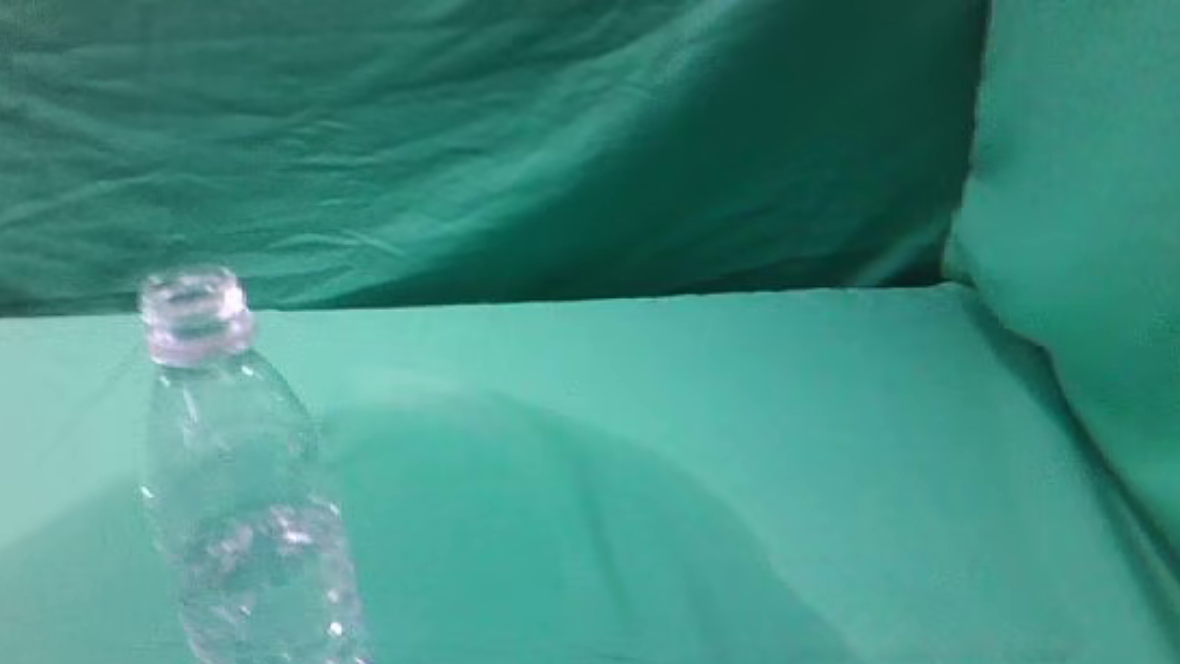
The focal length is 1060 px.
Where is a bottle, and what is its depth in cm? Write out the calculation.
Position in the image: (245, 520)
Edges: (155, 533), (325, 484)
Apparent size = sqrt((325 - 155)^2 + (533 - 484)^2) = 177 px
True size: about 5.6 cm
Depth = focal length * true size / apparent size = 1060 * 5.6 / 177 = 33.5 cm
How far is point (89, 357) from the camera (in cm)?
69.8
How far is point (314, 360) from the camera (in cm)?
66.9
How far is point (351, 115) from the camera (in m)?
0.707
